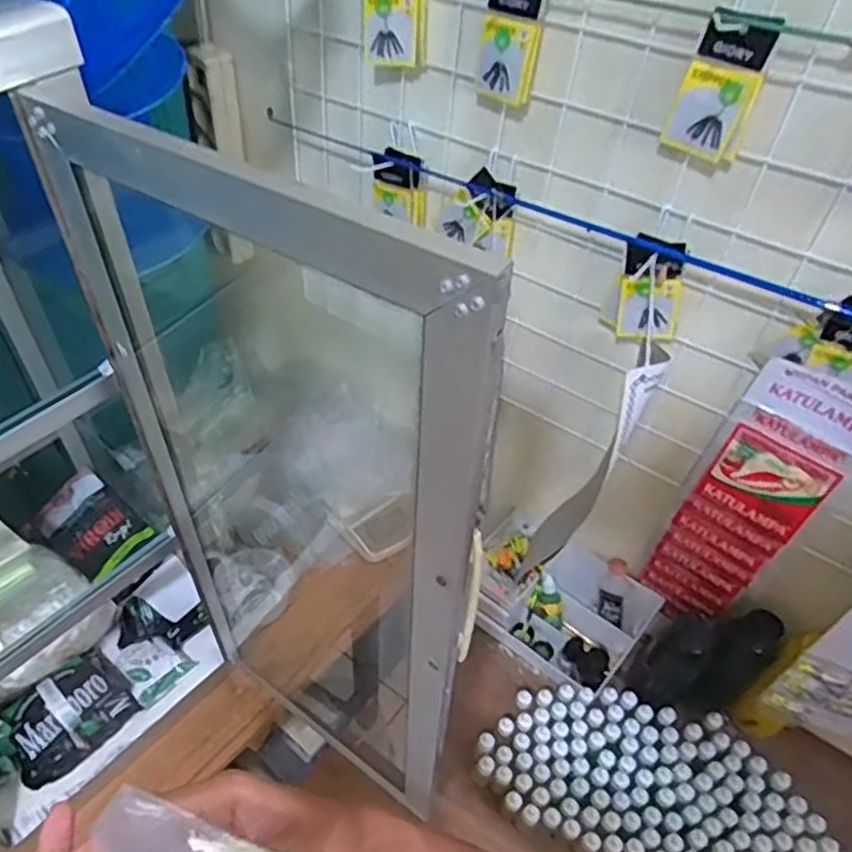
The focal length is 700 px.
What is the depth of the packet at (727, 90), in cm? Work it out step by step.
Edge pixels: (748, 21), (690, 157)
Physical span ≈ 10.9 cm
Span in the image = √((748 - 690)² + (157 - 21)²) = 148 px
Distance from the camera = focal length · physical span / span in the image = 700 · 10.9 / 148 = 51.6 cm
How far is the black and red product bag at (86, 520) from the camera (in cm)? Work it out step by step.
Edge pixels: (53, 496), (123, 563)
Physical span ≈ 11.3 cm
Span in the image = √((123 - 53)² + (563 - 496)²) = 97 px
Distance from the camera = focal length · physical span / span in the image = 700 · 11.3 / 97 = 81.5 cm
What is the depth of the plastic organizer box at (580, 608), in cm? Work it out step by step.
Edge pixels: (484, 545), (633, 649)
Physical span ≈ 24.4 cm
Span in the image = √((633 - 484)² + (649 - 545)²) = 182 px
Distance from the camera = focal length · physical span / span in the image = 700 · 24.4 / 182 = 93.8 cm
